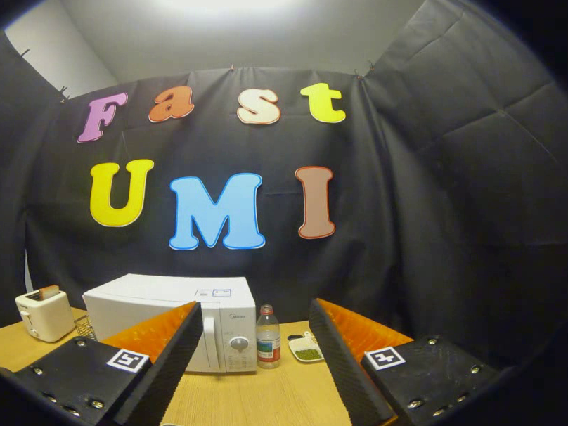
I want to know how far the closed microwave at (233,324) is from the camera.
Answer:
approx. 15.8 inches
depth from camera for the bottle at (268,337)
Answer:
approx. 17.7 inches
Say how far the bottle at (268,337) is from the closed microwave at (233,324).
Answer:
approx. 4.2 inches
